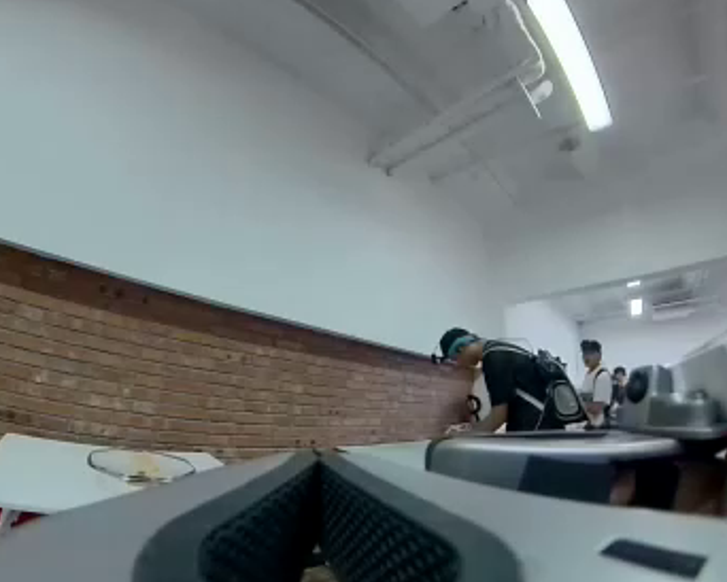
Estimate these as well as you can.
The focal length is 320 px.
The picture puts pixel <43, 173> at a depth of 3 ft.
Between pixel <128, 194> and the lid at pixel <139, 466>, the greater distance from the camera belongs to pixel <128, 194>.
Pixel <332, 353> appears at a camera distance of 6 ft.
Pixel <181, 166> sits 4 ft from the camera.
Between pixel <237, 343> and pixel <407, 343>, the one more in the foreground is pixel <237, 343>.
